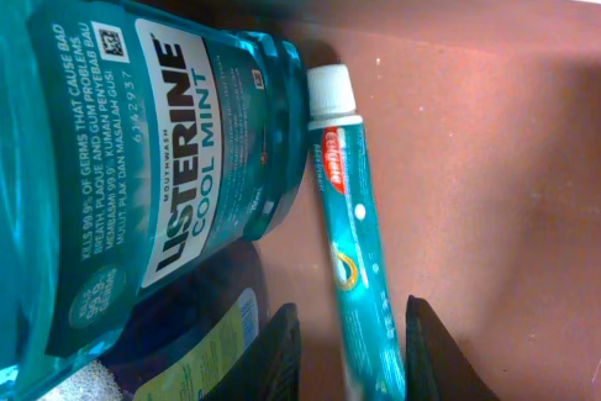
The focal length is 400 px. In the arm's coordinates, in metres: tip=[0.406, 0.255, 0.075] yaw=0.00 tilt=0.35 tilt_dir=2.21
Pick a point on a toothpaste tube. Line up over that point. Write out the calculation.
Toothpaste tube: at (349, 220)
Where the gripper would land: (372, 243)
Error right in the image ≈ -0.008 m
Error up in the image ≈ 0.010 m
Image right, in the arm's axes = (cos(yaw), sin(yaw)) = (cos(0.00), sin(0.00)) = (1.000, 0.000)
Image up, in the arm's axes = (-sin(yaw), cos(yaw)) = (0.000, 1.000)
Move = error right × image right + error up × image up = -0.008 × (1.000, 0.000) + 0.010 × (0.000, 1.000) = (-0.008, 0.010) m
New position = tip + move = (0.406, 0.255) + (-0.008, 0.010) = (0.398, 0.265) m
Distance to move = √((-0.008)² + 0.010²) = 0.013 m
Lined up to begin with (within 0.02 m)? 0.013 < 0.02, so yes
